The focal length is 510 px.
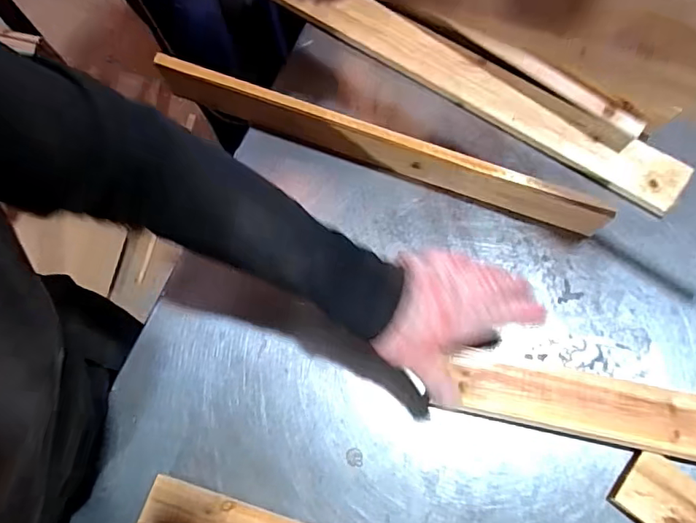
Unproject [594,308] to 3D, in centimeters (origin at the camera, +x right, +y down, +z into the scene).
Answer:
(25.1, 4.8, 51.7)

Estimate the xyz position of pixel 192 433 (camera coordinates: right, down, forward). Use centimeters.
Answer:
(-15.0, 16.6, 49.6)

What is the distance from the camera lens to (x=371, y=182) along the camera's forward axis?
1.866 feet

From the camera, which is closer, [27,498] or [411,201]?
[27,498]

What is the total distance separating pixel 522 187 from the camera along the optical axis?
0.501 meters

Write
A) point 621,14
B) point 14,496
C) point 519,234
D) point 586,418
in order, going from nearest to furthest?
point 14,496 < point 621,14 < point 586,418 < point 519,234

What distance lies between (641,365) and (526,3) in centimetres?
35.4

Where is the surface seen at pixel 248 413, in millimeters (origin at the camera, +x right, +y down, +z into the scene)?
(-98, 148, 502)

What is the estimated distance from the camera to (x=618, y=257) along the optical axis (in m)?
0.531

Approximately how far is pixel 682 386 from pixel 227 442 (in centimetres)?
44.2

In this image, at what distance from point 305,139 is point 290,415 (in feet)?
1.002

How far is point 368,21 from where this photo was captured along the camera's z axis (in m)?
0.620

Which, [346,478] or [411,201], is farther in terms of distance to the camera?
[411,201]

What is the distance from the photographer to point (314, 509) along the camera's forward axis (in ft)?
1.546

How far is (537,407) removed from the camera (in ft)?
1.523

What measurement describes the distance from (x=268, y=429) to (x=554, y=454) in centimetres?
27.2

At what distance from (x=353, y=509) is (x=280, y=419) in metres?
0.107

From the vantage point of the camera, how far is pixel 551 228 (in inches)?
21.37

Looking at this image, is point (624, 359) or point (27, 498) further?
point (624, 359)

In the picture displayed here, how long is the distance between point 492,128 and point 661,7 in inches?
10.66

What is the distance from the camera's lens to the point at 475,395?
470 mm

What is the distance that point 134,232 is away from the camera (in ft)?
4.090

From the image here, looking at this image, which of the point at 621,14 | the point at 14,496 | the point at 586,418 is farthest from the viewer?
the point at 586,418
